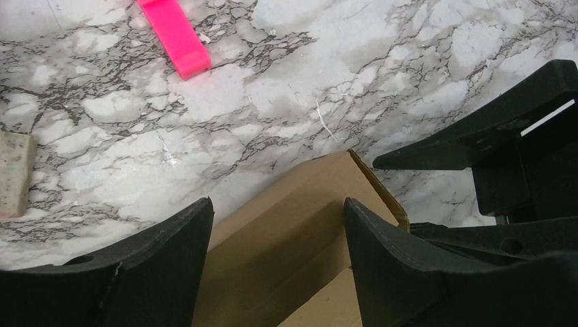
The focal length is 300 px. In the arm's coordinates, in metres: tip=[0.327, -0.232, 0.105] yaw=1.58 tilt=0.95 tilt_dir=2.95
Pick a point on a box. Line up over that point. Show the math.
Box: at (277, 255)
Where the gripper would land: (277, 204)
Error right in the image ≈ -0.001 m
Error up in the image ≈ -0.024 m
Image right, in the arm's axes = (cos(yaw), sin(yaw)) = (cos(1.58), sin(1.58)) = (-0.009, 1.000)
Image up, in the arm's axes = (-sin(yaw), cos(yaw)) = (-1.000, -0.009)
Move = error right × image right + error up × image up = -0.001 × (-0.009, 1.000) + (-0.024) × (-1.000, -0.009) = (0.024, -0.001) m
Goal = tip + move = (0.327, -0.232) + (0.024, -0.001) = (0.351, -0.233) m
Length of the move = √(0.024² + (-0.001)²) = 0.024 m
Already lined up (within 0.02 m)? 0.024 ≥ 0.02, so no
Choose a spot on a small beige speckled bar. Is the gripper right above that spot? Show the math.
Small beige speckled bar: at (17, 143)
Where the gripper would land: (277, 204)
Error right in the image ≈ -0.151 m
Error up in the image ≈ 0.036 m
Image right, in the arm's axes = (cos(yaw), sin(yaw)) = (cos(1.58), sin(1.58)) = (-0.009, 1.000)
Image up, in the arm's axes = (-sin(yaw), cos(yaw)) = (-1.000, -0.009)
Move = error right × image right + error up × image up = -0.151 × (-0.009, 1.000) + 0.036 × (-1.000, -0.009) = (-0.035, -0.151) m
Goal = tip + move = (0.327, -0.232) + (-0.035, -0.151) = (0.292, -0.383) m
Length of the move = √((-0.035)² + (-0.151)²) = 0.155 m
Lined up (within 0.02 m)? 0.155 ≥ 0.02, so no
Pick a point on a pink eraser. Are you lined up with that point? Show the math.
Pink eraser: at (187, 52)
Where the gripper would land: (277, 204)
Error right in the image ≈ -0.048 m
Error up in the image ≈ 0.103 m
Image right, in the arm's axes = (cos(yaw), sin(yaw)) = (cos(1.58), sin(1.58)) = (-0.009, 1.000)
Image up, in the arm's axes = (-sin(yaw), cos(yaw)) = (-1.000, -0.009)
Move = error right × image right + error up × image up = -0.048 × (-0.009, 1.000) + 0.103 × (-1.000, -0.009) = (-0.103, -0.049) m
Goal = tip + move = (0.327, -0.232) + (-0.103, -0.049) = (0.224, -0.281) m
Length of the move = √((-0.103)² + (-0.049)²) = 0.114 m
Lined up (within 0.02 m)? 0.114 ≥ 0.02, so no
